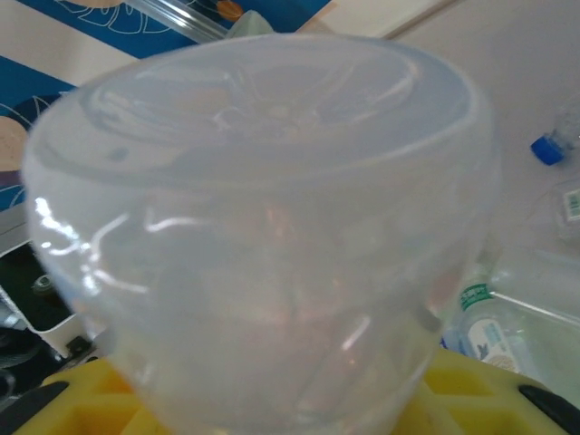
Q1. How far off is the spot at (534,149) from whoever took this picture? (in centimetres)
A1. 36.9

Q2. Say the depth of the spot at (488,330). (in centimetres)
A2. 33.1

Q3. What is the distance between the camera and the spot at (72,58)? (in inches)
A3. 26.9

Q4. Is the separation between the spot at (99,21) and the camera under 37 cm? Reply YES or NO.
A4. NO

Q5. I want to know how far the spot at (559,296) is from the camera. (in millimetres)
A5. 296

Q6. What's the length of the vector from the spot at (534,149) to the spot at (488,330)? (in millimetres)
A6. 194

